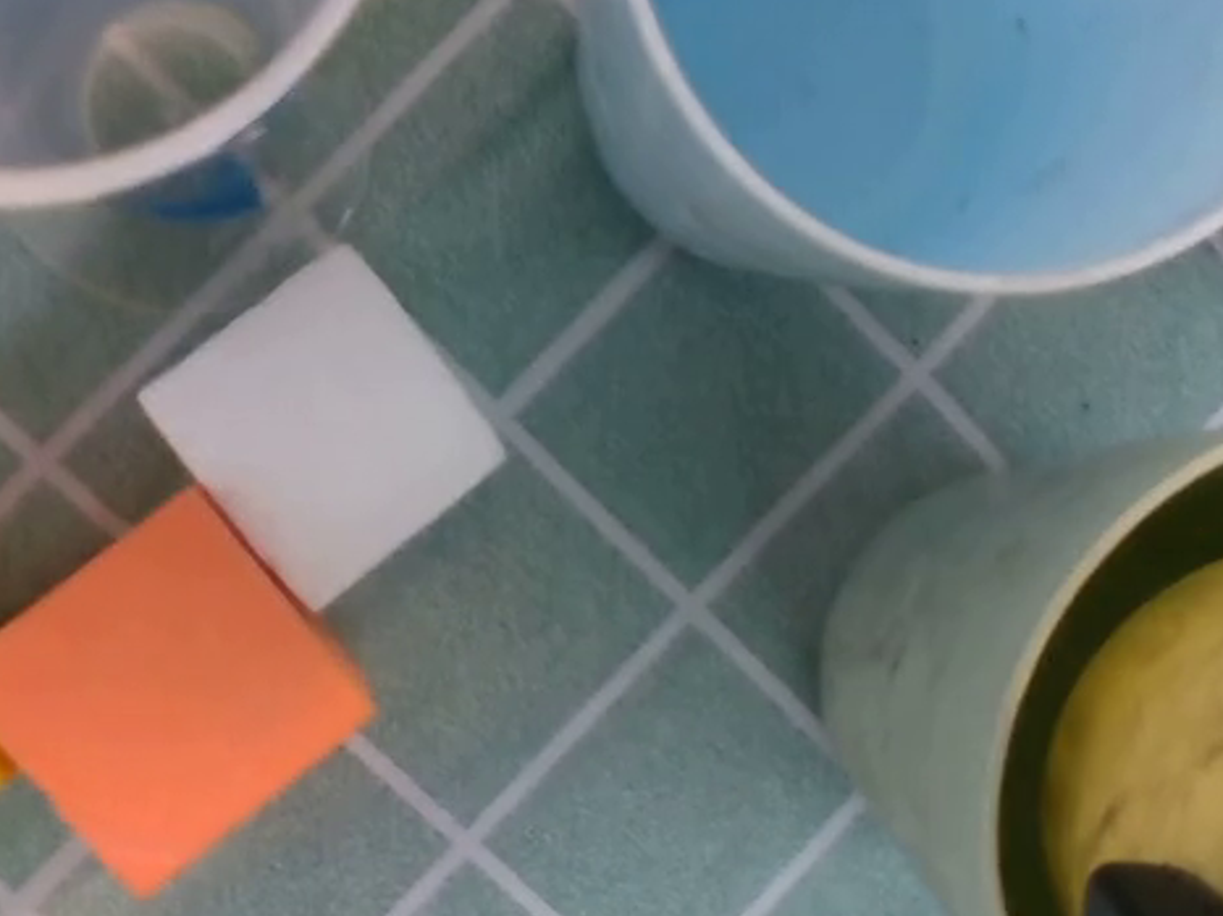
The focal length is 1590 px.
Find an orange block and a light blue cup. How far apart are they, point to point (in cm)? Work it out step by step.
Orange block: pixel (166, 688), depth ≈ 19.7 cm
Light blue cup: pixel (1001, 116), depth ≈ 21.3 cm
Gap across the image ≈ 13.0 cm
Depth gap = 21.3 − 19.7 = 1.6 cm
Straight-line distance = √(gap across the image² + depth gap²) = √(13.0² + 1.6²) = 13.1 cm
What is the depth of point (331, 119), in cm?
23.6
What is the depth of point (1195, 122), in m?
0.168
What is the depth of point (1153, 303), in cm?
25.8
